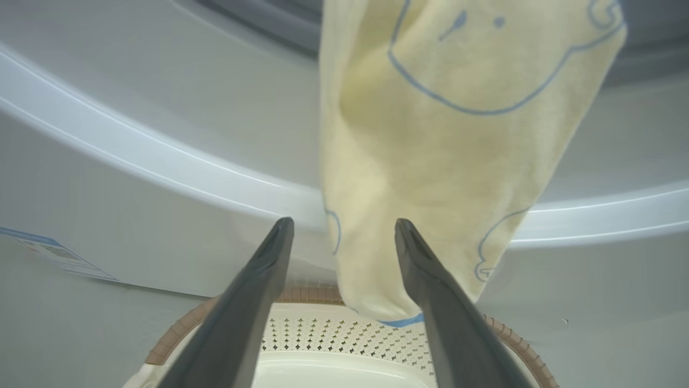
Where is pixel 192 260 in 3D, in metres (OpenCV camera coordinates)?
(-0.107, 0.051, 0.183)

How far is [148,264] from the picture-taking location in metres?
0.200

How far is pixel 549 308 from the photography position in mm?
224

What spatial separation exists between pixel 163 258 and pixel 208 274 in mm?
35

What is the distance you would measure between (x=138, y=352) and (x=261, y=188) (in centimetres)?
29.3

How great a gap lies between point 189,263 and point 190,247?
3.4 centimetres

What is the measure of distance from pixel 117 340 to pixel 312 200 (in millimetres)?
313

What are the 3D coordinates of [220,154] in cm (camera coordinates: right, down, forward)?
(-5.2, -1.4, 11.1)

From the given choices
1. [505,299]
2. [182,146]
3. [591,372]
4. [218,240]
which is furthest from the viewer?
[591,372]

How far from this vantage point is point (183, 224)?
136 millimetres

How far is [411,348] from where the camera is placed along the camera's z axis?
275mm

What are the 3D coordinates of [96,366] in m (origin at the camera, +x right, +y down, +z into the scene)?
(-0.259, 0.185, 0.257)

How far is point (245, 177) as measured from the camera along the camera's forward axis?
12.0 centimetres

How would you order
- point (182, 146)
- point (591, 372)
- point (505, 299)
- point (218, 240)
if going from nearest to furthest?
point (182, 146)
point (218, 240)
point (505, 299)
point (591, 372)

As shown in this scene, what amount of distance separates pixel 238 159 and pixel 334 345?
258mm

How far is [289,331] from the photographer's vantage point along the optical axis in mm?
263

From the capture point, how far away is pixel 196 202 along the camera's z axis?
117 millimetres

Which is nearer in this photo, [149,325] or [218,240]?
[218,240]

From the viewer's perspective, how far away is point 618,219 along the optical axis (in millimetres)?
122

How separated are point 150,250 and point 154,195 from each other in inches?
3.35

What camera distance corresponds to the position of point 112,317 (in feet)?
0.928

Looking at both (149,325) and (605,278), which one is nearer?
(605,278)

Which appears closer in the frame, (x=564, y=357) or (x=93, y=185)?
(x=93, y=185)
